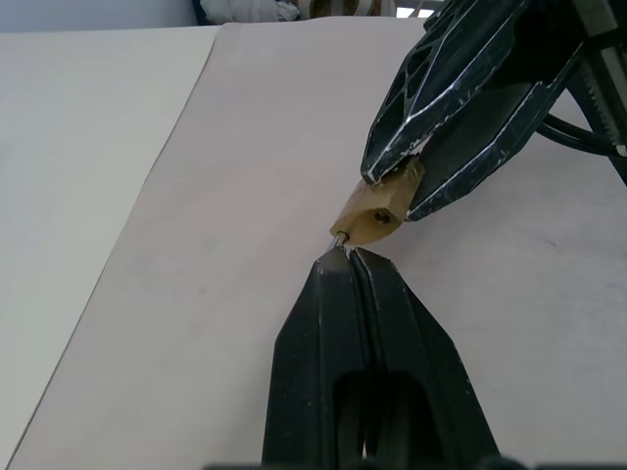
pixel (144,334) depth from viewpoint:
24 centimetres.
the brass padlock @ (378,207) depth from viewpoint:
10 centimetres.
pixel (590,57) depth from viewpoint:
10 centimetres.
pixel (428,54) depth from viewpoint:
10 centimetres.
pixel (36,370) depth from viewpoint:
23 centimetres.
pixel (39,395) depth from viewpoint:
22 centimetres.
